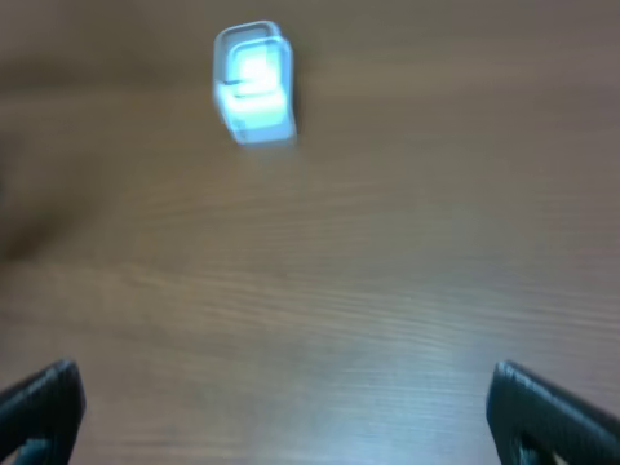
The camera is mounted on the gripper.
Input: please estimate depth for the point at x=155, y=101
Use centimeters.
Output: 70.3 cm
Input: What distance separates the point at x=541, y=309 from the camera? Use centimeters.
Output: 38.1 cm
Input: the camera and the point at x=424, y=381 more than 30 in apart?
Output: Nope
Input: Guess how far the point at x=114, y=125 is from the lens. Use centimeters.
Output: 68.7 cm
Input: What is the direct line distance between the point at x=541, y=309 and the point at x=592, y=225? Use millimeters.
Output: 106 mm
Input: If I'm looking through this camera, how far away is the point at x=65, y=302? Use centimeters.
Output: 49.2 cm
